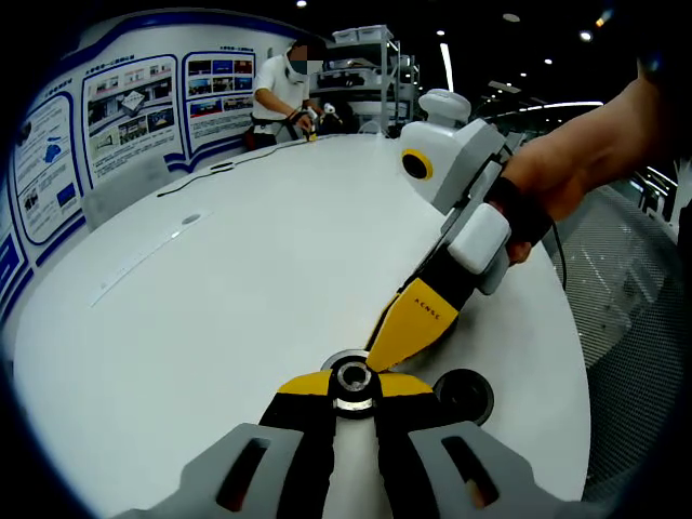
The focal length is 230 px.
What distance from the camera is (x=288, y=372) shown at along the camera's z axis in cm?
14.2

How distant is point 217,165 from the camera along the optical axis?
0.751 meters

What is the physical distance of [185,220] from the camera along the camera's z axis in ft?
1.171

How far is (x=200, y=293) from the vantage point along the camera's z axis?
0.201m

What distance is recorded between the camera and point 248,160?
2.617 ft

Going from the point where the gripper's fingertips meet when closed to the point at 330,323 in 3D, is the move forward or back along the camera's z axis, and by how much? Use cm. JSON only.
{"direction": "forward", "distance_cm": 6.1}

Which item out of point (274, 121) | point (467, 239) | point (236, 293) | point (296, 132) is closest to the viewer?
point (467, 239)

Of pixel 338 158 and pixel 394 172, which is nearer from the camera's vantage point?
pixel 394 172

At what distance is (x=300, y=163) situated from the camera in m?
0.645

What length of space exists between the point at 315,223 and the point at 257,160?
2.124ft

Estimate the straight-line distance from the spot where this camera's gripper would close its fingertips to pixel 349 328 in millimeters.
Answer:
59

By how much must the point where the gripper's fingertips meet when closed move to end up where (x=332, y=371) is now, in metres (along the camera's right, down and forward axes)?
(-0.013, -0.001, -0.002)

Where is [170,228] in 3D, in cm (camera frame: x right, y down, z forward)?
(-34.2, -6.9, 33.3)

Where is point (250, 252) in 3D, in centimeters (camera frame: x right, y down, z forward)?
(-12.1, -1.6, 26.0)

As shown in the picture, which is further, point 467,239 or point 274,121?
point 274,121

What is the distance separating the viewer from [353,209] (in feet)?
1.150

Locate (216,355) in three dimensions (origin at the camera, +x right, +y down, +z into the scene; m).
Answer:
(-0.104, 0.070, 0.147)

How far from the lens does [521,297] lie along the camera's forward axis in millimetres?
190

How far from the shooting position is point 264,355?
152 mm

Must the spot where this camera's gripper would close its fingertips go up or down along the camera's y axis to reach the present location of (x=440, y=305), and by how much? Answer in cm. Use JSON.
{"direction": "up", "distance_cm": 3.7}

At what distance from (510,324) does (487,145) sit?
0.152 m

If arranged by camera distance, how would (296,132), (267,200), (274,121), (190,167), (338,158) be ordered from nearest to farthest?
(267,200), (338,158), (274,121), (296,132), (190,167)

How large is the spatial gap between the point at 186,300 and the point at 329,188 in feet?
1.087

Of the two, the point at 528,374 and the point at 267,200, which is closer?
the point at 528,374

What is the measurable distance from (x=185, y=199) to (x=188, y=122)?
1.844 m

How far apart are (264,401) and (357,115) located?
9.110 ft

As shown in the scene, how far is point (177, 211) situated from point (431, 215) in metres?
0.524
